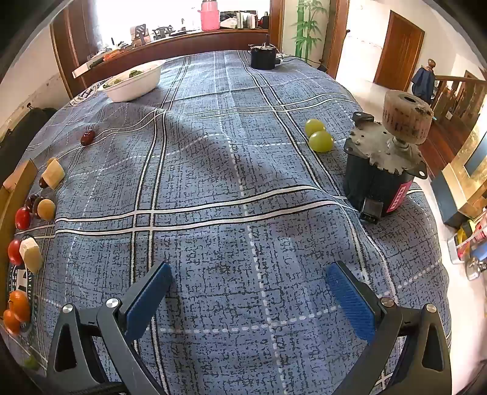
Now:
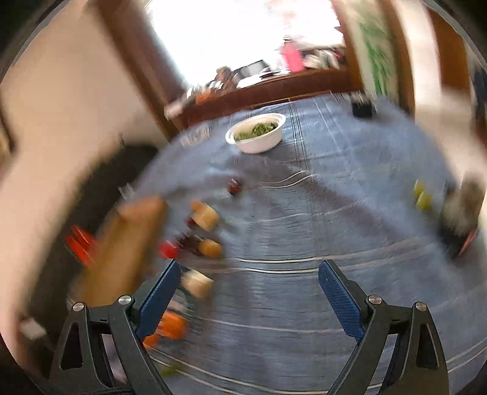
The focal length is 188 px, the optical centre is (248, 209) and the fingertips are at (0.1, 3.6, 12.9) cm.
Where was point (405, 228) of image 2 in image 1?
[279, 172]
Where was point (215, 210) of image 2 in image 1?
[61, 164]
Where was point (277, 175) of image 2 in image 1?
[132, 119]
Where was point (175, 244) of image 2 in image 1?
[26, 208]
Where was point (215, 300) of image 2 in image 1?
[44, 272]
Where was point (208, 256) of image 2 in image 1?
[43, 218]
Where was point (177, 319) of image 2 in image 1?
[22, 298]
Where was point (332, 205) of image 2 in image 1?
[177, 145]
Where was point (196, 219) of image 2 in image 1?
[43, 176]
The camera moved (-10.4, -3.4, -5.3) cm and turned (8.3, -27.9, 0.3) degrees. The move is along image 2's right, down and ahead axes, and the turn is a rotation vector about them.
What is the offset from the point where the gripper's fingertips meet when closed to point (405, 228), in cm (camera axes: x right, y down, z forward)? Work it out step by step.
Match in image 1: (279, 172)
Lens distortion: too large to triangulate
Estimated depth ≈ 17.9 cm
Right of the camera ≈ 20.4 cm
Down from the camera ≈ 2.6 cm
From the fingertips = (right, down, depth) − fingertips = (20.4, 2.6, 17.9) − (0.1, 3.6, 12.9) = (20.3, -1.0, 5.0) cm
Between the fingers? no
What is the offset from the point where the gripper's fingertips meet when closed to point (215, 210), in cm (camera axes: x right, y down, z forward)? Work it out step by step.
Match in image 1: (61, 164)
Lens distortion: too large to triangulate
Estimated depth ≈ 35.2 cm
Right of the camera = (x − centre x) × depth / focal length = (215 − 248) × 35.2 / 188 = -6.2 cm
Down from the camera = (y − centre y) × depth / focal length = (210 − 209) × 35.2 / 188 = 0.2 cm
From the fingertips = (right, down, depth) − fingertips = (-6.2, 0.2, 35.2) − (0.1, 3.6, 12.9) = (-6.3, -3.4, 22.3) cm
Between the fingers? no
